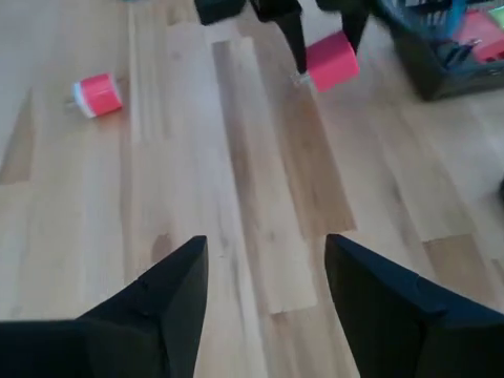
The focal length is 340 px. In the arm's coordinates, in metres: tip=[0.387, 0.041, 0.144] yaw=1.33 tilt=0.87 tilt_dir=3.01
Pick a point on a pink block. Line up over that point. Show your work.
Pink block: pixel (333, 67)
Going straight down, the gripper lands at: (284, 319)
Error right in the image ≈ 0.053 m
Error up in the image ≈ 0.188 m
Image right, in the arm's axes = (cos(yaw), sin(yaw)) = (cos(1.33), sin(1.33)) = (0.238, 0.971)
Image up, in the arm's axes = (-sin(yaw), cos(yaw)) = (-0.971, 0.238)
Move = error right · image right + error up · image up = 0.053 · (0.238, 0.971) + 0.188 · (-0.971, 0.238) = (-0.170, 0.096) m
Goal = tip + move = (0.387, 0.041) + (-0.170, 0.096) = (0.217, 0.137) m
Distance to move = √((-0.170)² + 0.096²) = 0.195 m
Already lined up (within 0.02 m)? 0.195 ≥ 0.02, so no
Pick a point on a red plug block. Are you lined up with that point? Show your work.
Red plug block: pixel (497, 47)
Going straight down, the gripper lands at: (284, 319)
Error right in the image ≈ 0.201 m
Error up in the image ≈ 0.218 m
Image right, in the arm's axes = (cos(yaw), sin(yaw)) = (cos(1.33), sin(1.33)) = (0.238, 0.971)
Image up, in the arm's axes = (-sin(yaw), cos(yaw)) = (-0.971, 0.238)
Move = error right · image right + error up · image up = 0.201 · (0.238, 0.971) + 0.218 · (-0.971, 0.238) = (-0.164, 0.247) m
Goal = tip + move = (0.387, 0.041) + (-0.164, 0.247) = (0.223, 0.288) m
Distance to move = √((-0.164)² + 0.247²) = 0.296 m
Lined up (within 0.02 m)? 0.296 ≥ 0.02, so no
